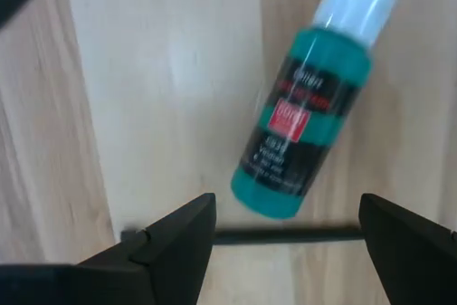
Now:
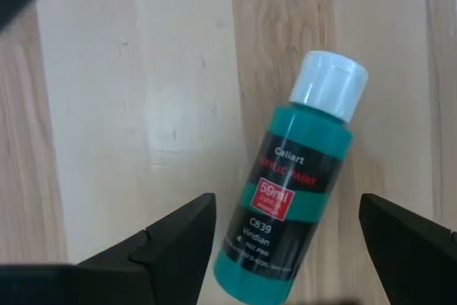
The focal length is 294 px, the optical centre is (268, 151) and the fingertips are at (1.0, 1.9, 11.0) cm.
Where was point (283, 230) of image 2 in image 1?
[296, 151]
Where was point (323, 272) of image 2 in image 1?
[331, 194]
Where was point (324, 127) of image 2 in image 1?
[345, 52]
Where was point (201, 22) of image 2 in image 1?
out of view
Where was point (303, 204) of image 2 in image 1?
[318, 127]
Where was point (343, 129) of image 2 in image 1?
[364, 56]
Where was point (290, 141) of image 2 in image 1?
[310, 65]
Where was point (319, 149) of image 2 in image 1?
[338, 74]
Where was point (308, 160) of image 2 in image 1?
[326, 84]
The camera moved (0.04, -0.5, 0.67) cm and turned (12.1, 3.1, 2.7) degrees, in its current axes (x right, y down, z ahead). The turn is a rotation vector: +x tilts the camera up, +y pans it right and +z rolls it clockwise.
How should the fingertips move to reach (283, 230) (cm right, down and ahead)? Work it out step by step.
Match in image 1: (296, 151)
Lens distortion: small
Corrected for the turn = (296, 151) rotated by (-12.1, -3.1, -2.7) degrees = (282, 213)
Shift in y = 213 − 230 = -17 px
Pixels from centre = 213 − 151 = 62 px
Depth = (focal length × move down − pixels from centre × move ahead) / shift = (294 × (-0.5) − 62 × 0.67) / (-17) = (-147 − 41.54) / (-17) = -188.54 / (-17) = 11.1 cm
Right of the camera = (x − centre x) × depth / focal length = (283 − 268) × 11.1 / 294 = 0.6 cm
Down from the camera = (y − centre y) × depth / focal length = (230 − 151) × 11.1 / 294 = 3.0 cm
From the fingertips = (right, down, depth) − fingertips = (0.6, 3.0, 11.1) − (1.0, 1.9, 11.0) = (-0.4, 1.1, 0.1) cm
Would the fingertips close on that exact spot? maybe
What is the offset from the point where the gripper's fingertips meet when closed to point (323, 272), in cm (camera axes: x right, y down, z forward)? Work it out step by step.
Match in image 1: (331, 194)
Lens distortion: small
Corrected for the turn = (331, 194) rotated by (-12.1, -3.1, -2.7) degrees = (321, 257)
Shift in y = 257 − 272 = -15 px
Pixels from centre = 257 − 151 = 106 px
Depth = (focal length × move down − pixels from centre × move ahead) / shift = (294 × (-0.5) − 106 × 0.67) / (-15) = (-147 − 71.02) / (-15) = -218.02 / (-15) = 14.5 cm
Right of the camera = (x − centre x) × depth / focal length = (323 − 268) × 14.5 / 294 = 2.7 cm
Down from the camera = (y − centre y) × depth / focal length = (272 − 151) × 14.5 / 294 = 6.0 cm
From the fingertips = (right, down, depth) − fingertips = (2.7, 6.0, 14.5) − (1.0, 1.9, 11.0) = (1.7, 4.1, 3.5) cm
Would the fingertips close on that exact spot? no
